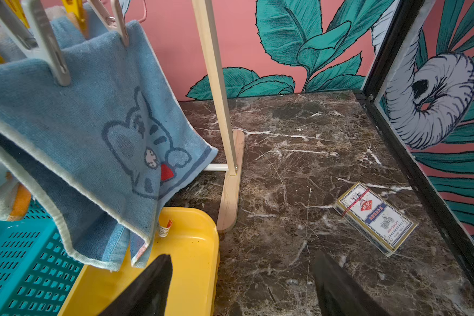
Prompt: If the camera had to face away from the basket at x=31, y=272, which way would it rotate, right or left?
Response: right

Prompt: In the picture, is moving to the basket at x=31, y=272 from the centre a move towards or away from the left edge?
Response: towards

